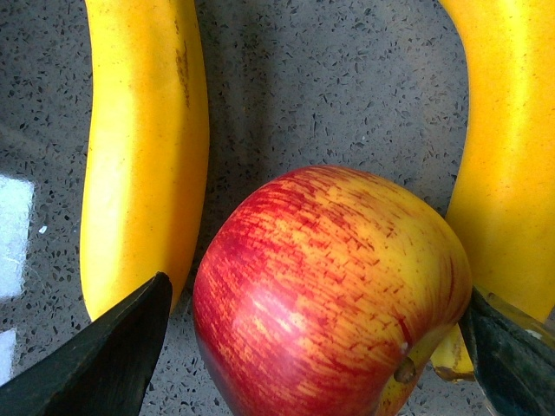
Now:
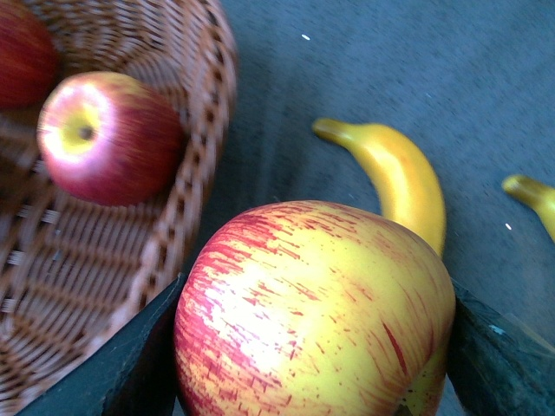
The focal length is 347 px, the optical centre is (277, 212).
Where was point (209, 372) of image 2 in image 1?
moved
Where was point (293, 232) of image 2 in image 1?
moved
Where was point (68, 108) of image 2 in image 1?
out of view
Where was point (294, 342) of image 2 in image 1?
moved
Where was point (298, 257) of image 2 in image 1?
moved
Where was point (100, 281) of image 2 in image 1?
out of view
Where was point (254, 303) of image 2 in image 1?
moved
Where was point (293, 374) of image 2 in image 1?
moved
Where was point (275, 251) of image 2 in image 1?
moved
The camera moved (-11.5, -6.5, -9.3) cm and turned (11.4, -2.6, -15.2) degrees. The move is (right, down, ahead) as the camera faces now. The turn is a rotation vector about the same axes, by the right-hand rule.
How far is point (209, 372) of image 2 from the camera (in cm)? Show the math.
Same point in image 1: it moved, so can't triangulate
Estimated depth: about 6.7 cm
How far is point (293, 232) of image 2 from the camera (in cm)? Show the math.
Same point in image 1: it moved, so can't triangulate
Estimated depth: about 7.4 cm
